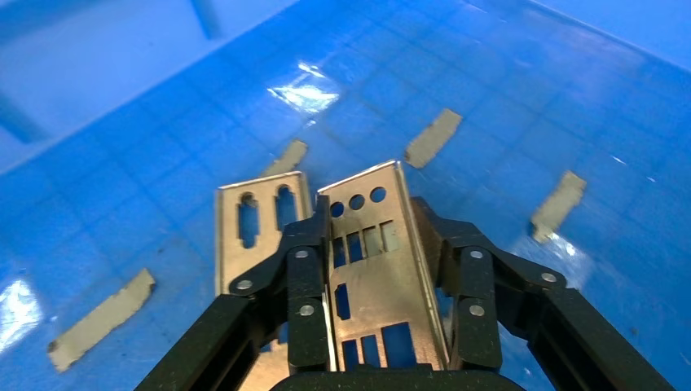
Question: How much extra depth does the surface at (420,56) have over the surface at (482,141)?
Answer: Approx. 42 mm.

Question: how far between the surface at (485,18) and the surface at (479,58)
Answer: Approx. 56 mm.

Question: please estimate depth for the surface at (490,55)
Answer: Approx. 301 mm.

